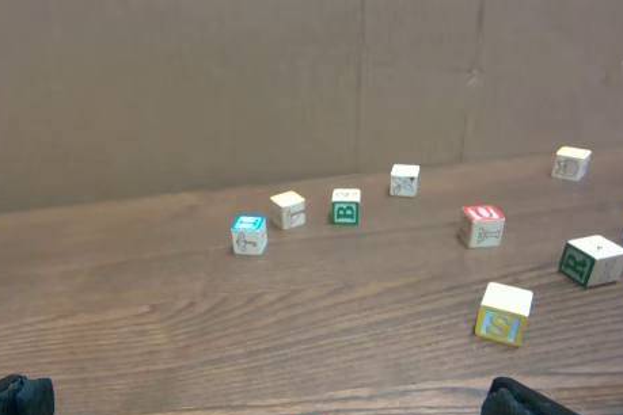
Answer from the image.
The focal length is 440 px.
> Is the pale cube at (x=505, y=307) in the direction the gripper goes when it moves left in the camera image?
No.
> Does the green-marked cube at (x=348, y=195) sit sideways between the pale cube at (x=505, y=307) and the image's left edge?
Yes.
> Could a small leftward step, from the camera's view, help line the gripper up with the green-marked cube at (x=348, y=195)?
No.
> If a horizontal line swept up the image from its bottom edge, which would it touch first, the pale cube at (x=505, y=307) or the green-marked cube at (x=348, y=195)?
The pale cube.
